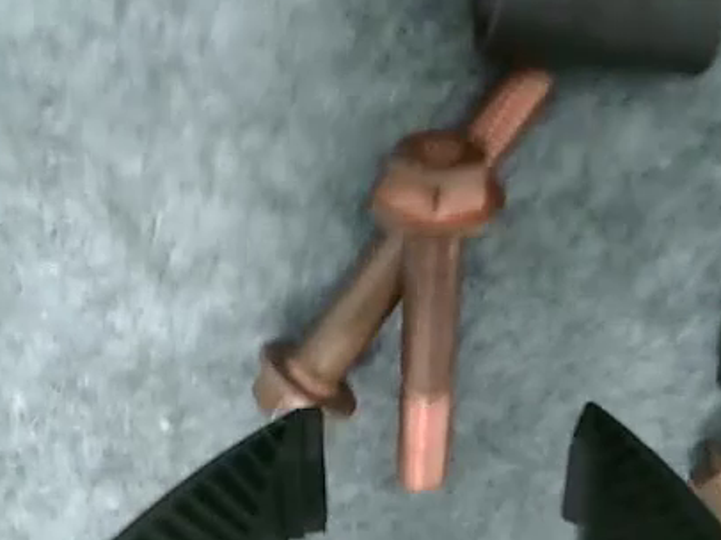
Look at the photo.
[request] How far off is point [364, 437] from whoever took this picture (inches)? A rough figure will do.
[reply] 6 in
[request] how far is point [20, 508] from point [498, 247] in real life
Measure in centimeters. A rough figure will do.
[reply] 11 cm
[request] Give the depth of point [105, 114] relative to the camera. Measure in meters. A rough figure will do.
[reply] 0.14 m
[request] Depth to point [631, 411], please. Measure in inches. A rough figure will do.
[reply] 6 in
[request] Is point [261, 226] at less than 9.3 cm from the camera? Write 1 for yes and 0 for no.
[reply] 0
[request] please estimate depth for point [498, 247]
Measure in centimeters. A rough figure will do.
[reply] 15 cm
